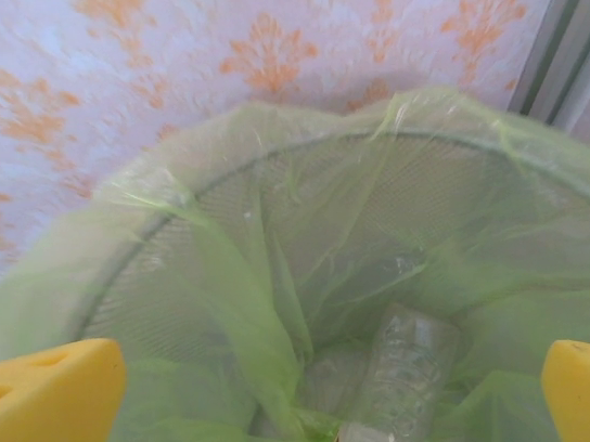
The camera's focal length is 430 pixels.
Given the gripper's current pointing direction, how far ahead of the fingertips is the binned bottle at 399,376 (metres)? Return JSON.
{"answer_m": 0.151}
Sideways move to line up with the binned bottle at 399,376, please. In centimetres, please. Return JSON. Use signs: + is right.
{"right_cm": 4.8}
